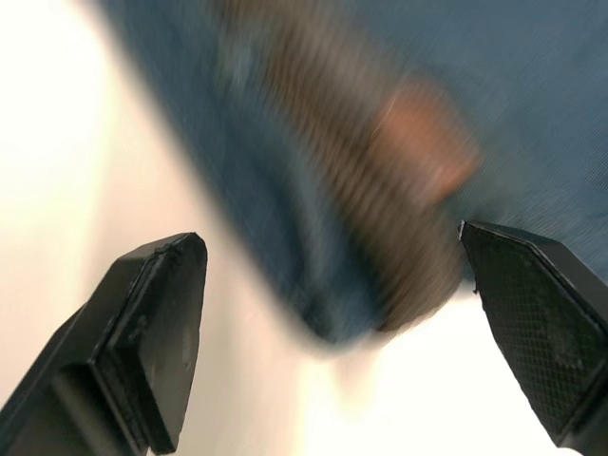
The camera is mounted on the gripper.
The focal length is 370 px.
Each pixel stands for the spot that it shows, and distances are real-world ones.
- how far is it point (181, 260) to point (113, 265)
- Estimated: 0.014 meters.
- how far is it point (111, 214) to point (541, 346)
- Estimated: 0.167 meters.
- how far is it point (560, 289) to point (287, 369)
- Estimated: 0.110 meters.
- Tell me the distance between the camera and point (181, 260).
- Roughly 0.080 meters from the viewpoint.
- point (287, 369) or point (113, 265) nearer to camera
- Pretty sure it's point (113, 265).
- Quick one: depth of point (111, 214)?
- It's 0.168 meters away.
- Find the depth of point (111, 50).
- 0.198 meters.
